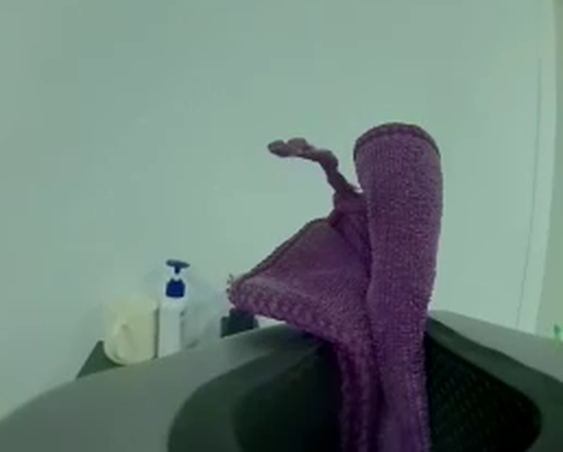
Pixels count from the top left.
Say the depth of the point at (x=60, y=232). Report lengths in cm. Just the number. 57.8
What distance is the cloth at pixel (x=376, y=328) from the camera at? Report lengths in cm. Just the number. 9.0
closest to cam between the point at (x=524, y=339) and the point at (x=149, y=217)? point at (x=524, y=339)
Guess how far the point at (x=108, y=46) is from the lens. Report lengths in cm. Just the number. 53.7
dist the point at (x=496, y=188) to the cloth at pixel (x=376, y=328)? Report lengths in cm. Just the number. 86.4
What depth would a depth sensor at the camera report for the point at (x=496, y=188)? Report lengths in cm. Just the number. 75.4
